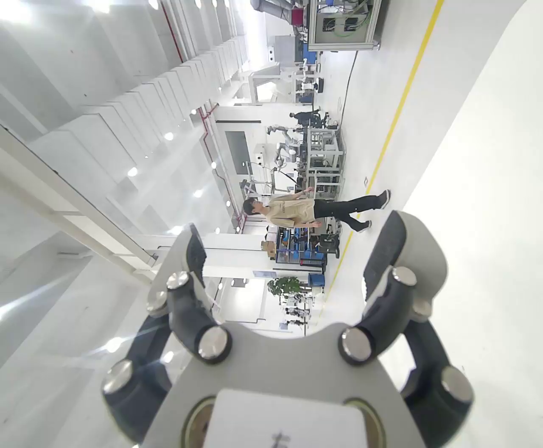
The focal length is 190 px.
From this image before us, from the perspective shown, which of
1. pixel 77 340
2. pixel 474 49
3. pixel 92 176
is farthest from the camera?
pixel 77 340

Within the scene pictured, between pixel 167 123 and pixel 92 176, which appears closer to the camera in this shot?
pixel 92 176

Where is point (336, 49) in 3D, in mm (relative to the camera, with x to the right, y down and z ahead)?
(662, -2195, 2583)

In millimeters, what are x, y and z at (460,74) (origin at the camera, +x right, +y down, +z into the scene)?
(1108, -862, 1210)

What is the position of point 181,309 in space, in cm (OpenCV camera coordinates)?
(-3.9, 3.7, 7.0)

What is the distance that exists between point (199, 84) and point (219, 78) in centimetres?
92.3

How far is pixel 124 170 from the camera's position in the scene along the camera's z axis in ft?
9.768

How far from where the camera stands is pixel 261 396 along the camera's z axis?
0.046 metres

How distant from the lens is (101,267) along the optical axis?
3.570 m

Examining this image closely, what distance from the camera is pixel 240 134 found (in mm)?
6704

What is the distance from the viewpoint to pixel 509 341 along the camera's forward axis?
0.933 ft

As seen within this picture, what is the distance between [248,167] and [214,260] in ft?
11.444

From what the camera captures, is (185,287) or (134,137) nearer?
(185,287)

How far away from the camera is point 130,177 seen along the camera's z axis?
363.3 cm

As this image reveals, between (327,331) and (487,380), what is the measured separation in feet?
1.606

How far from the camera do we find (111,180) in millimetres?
2797

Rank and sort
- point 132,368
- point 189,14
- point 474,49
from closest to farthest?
point 132,368
point 474,49
point 189,14

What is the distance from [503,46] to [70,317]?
5.274 metres

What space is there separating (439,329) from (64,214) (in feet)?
13.045

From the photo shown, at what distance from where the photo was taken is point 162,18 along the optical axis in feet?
12.646

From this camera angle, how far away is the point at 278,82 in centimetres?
637.6

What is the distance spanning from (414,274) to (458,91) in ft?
5.768

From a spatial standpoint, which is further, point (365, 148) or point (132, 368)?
point (365, 148)
